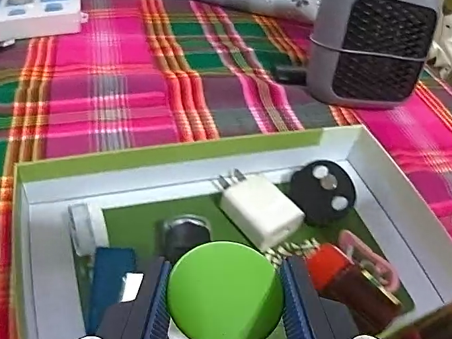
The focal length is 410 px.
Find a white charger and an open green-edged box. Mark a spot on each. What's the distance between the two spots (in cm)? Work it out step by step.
White charger: pixel (262, 211), depth: about 23.1 cm
Open green-edged box: pixel (389, 176), depth: about 26.7 cm
Difference across the image: about 9.5 cm
Depth difference = 26.7 - 23.1 = 3.6 cm
Straight-line distance = sqrt(difference across the image^2 + depth difference^2) = sqrt(9.5^2 + 3.6^2) = 10.2 cm
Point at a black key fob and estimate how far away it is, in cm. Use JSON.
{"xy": [321, 191], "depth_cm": 25.7}
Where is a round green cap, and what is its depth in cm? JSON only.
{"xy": [224, 299], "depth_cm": 10.8}
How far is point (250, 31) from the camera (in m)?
0.462
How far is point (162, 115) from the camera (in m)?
0.316
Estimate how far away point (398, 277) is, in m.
0.234
